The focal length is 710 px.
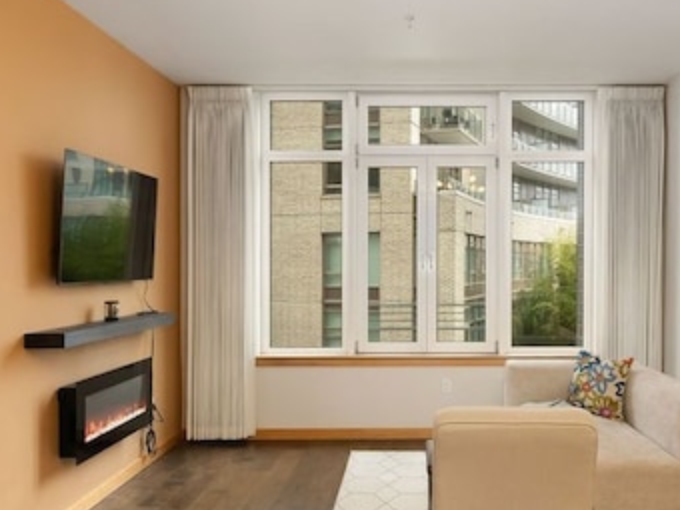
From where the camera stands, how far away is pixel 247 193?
18.9 feet

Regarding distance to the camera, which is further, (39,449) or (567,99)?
(567,99)

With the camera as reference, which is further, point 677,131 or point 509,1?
point 677,131

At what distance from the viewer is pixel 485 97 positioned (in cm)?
576

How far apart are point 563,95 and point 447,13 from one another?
209 centimetres

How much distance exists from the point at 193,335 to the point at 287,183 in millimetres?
1419

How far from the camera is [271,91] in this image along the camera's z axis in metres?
5.96

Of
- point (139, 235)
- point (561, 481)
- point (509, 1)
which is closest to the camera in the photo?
point (561, 481)

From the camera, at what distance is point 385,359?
567 cm

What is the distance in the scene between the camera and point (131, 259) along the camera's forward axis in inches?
182

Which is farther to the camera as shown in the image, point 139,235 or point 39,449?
point 139,235

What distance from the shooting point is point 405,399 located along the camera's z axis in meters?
5.65

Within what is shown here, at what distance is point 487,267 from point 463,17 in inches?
90.2

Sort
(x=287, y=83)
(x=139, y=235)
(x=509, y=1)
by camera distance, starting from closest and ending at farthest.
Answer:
(x=509, y=1), (x=139, y=235), (x=287, y=83)

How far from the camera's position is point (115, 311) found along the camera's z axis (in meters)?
4.49

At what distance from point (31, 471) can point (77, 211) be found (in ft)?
4.31

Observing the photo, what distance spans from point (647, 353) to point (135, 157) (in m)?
3.99

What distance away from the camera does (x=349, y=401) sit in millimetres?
5724

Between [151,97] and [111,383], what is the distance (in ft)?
6.90

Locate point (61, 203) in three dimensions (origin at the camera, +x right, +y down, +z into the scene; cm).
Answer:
(-138, -26, 385)

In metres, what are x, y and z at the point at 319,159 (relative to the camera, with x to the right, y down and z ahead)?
(-0.15, -0.78, 5.92)

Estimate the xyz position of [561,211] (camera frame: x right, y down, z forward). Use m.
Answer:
(1.81, -0.36, 5.67)

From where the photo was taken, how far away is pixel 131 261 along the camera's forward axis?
4631mm
